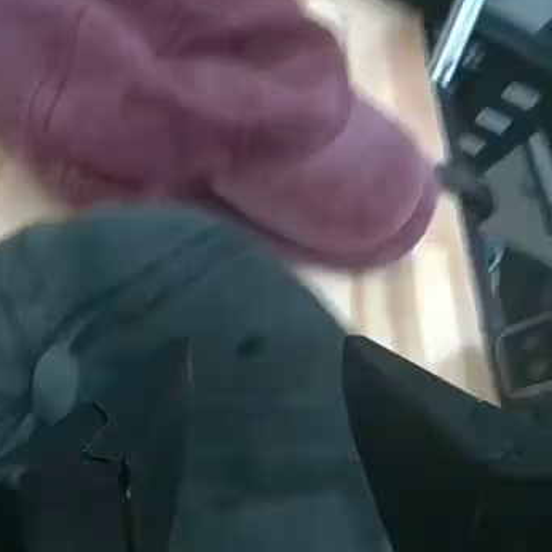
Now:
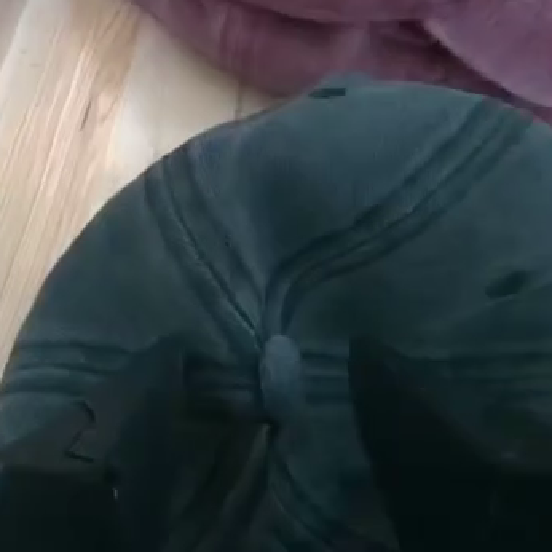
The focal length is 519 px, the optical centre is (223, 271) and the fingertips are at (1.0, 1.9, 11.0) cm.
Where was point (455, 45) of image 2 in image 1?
[235, 201]
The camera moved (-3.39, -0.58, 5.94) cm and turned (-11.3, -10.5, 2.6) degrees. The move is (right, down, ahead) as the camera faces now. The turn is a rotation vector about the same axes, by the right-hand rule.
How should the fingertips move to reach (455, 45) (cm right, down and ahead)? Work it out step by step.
Match in image 1: (235, 201)
Lens distortion: small
Corrected for the turn = (235, 201) rotated by (11.3, 10.5, -2.6) degrees = (329, 87)
Shift in x = 329 - 455 = -126 px
Pixels from centre = 329 - 223 = 106 px
Depth = (focal length × move right - pixels from centre × move ahead) / shift = (519 × (-3.39) - 106 × 5.94) / (-126) = (-1759.41 - 629.64) / (-126) = -2389.05 / (-126) = 19.0 cm
Right of the camera ≈ 8.6 cm
Down from the camera ≈ -8.4 cm
From the fingertips = (right, down, depth) - fingertips = (8.6, -8.4, 19.0) - (1.0, 1.9, 11.0) = (7.6, -10.3, 8.0) cm
Between the fingers? no
